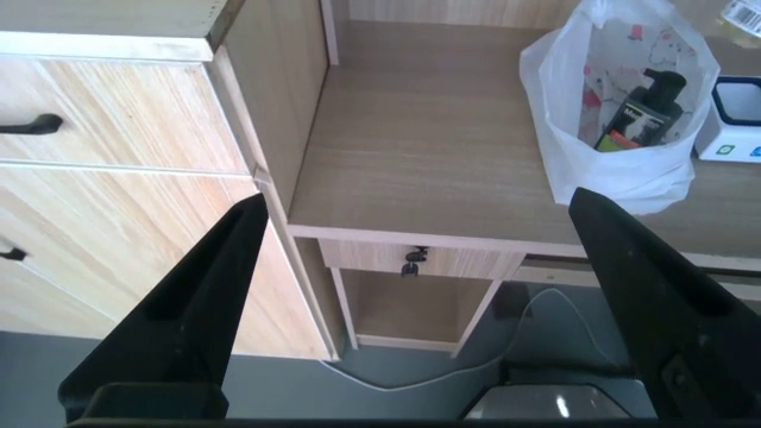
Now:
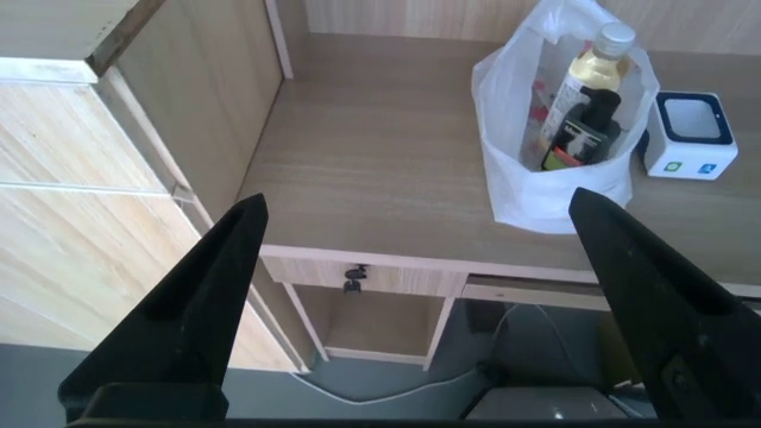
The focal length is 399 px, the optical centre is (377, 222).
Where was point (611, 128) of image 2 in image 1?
[673, 110]
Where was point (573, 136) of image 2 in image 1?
[633, 118]
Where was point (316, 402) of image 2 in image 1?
[344, 389]
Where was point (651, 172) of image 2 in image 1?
[702, 156]
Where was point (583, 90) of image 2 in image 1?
[646, 73]
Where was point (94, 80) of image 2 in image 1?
[209, 58]
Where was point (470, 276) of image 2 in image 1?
[526, 257]
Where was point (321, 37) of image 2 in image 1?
[361, 24]
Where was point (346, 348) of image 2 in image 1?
[378, 336]
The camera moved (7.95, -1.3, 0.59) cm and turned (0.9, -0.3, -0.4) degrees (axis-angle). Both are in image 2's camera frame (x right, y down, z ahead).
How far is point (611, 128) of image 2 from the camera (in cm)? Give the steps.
In image 1: (673, 110)
Lens distortion: small
With the camera's turn undone = (673, 110) rotated by (-0.9, 0.3, 0.4) degrees = (676, 118)
Shift in x = 676 - 611 = 65 px
Pixels from centre = 676 - 377 = 299 px
Depth = (focal length * move right - pixels from centre * move ahead) / shift = (399 * 7.95 - 299 * 0.59) / 65 = (3172.05 - 176.41) / 65 = 2995.64 / 65 = 46.1 cm
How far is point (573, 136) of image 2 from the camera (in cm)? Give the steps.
In image 1: (633, 118)
Lens distortion: small
With the camera's turn undone = (633, 118) rotated by (-0.9, 0.3, 0.4) degrees = (636, 126)
Shift in x = 636 - 573 = 63 px
Pixels from centre = 636 - 377 = 259 px
Depth = (focal length * move right - pixels from centre * move ahead) / shift = (399 * 7.95 - 259 * 0.59) / 63 = (3172.05 - 152.81) / 63 = 3019.24 / 63 = 47.9 cm
